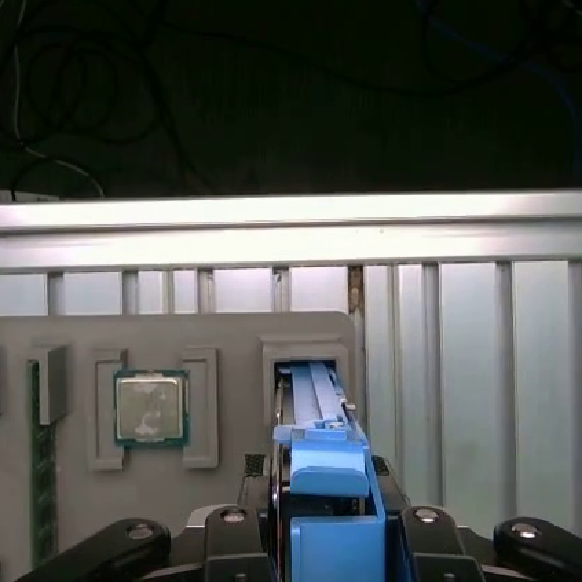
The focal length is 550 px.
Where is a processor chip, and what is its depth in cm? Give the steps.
Location: (150, 409)
Edges: (150, 371), (152, 444)
Size in pixels = √((152 − 150)² + (444 − 371)²) = 73 px
Physical size ≈ 3.6 cm
Depth = focal length × physical size / size in pixels = 550 × 3.6 / 73 = 27.1 cm
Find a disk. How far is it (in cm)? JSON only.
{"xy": [313, 398], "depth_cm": 19.9}
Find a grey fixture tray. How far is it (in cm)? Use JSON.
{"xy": [153, 339], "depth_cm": 27.7}
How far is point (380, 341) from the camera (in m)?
0.29
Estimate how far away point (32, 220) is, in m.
0.29
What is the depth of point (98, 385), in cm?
27.0
